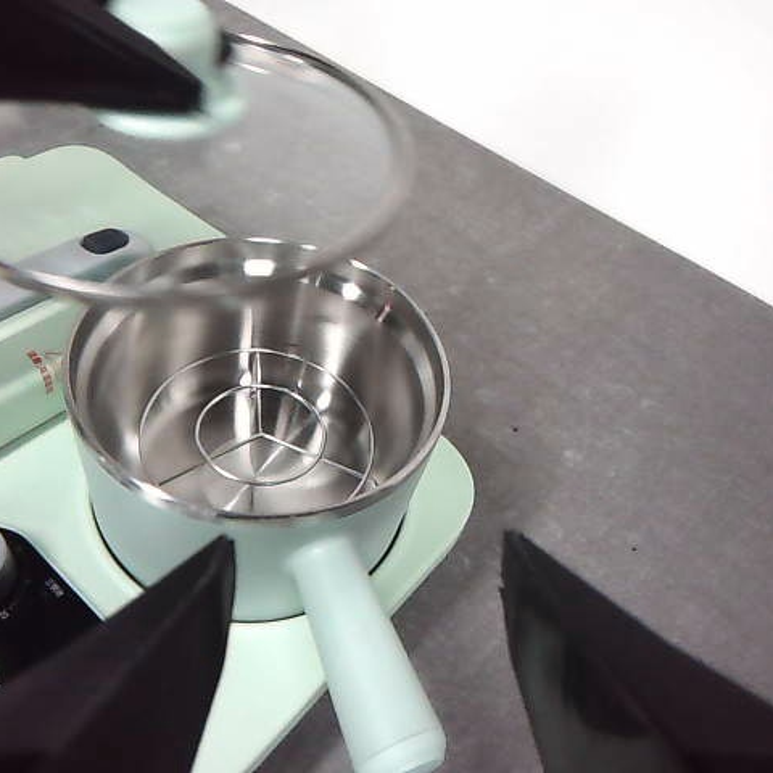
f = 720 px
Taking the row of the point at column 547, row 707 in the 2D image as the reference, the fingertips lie above it.
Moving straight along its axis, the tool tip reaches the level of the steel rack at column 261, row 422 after 223 millimetres.
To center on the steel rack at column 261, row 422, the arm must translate left.
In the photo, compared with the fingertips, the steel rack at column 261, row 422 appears higher.
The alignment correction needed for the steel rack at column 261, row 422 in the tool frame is 53 millimetres left and 75 millimetres down.
